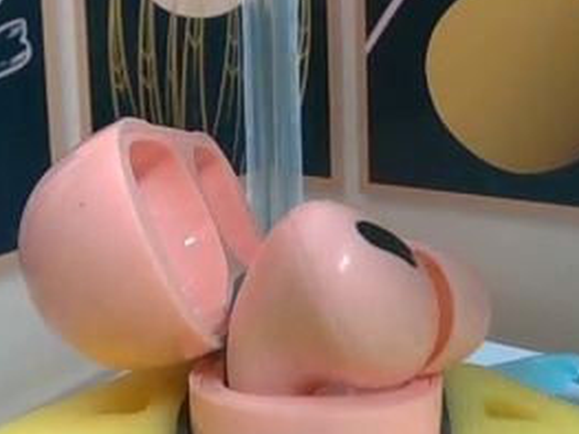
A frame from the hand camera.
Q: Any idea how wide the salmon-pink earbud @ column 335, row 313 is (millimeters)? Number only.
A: 16
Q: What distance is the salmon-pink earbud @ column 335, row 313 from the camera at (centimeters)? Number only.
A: 6.4
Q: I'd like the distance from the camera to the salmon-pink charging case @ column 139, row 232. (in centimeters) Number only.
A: 6.6
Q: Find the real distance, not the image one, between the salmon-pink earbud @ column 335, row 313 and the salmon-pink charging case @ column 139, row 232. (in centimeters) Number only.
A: 1.6
